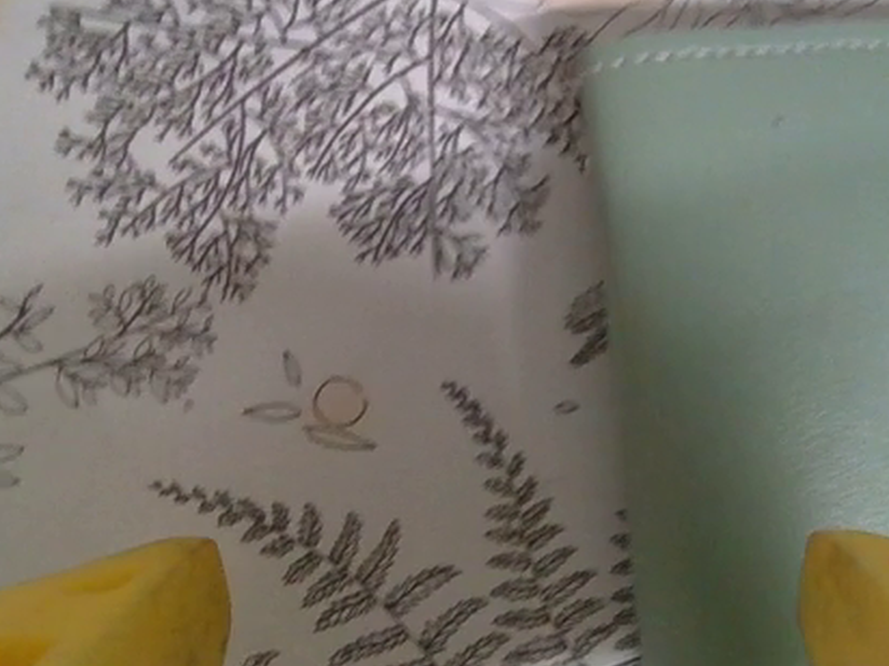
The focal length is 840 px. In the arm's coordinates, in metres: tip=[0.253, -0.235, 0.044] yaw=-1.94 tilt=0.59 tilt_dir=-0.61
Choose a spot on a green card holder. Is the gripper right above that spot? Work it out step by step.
Green card holder: at (836, 210)
Going straight down, the gripper lands at: (483, 522)
Error right in the picture ≈ 0.046 m
Error up in the picture ≈ 0.042 m
Picture right, in the arm's axes = (cos(yaw), sin(yaw)) = (cos(-1.94), sin(-1.94)) = (-0.361, -0.933)
Picture up, in the arm's axes = (-sin(yaw), cos(yaw)) = (0.933, -0.361)
Move = error right * picture right + error up * picture up = 0.046 * (-0.361, -0.933) + 0.042 * (0.933, -0.361) = (0.023, -0.058) m
Goal = tip + move = (0.253, -0.235) + (0.023, -0.058) = (0.276, -0.293) m
Distance to move = sqrt(0.023^2 + (-0.058)^2) = 0.062 m
Lined up (within 0.02 m)? 0.062 >= 0.02, so no
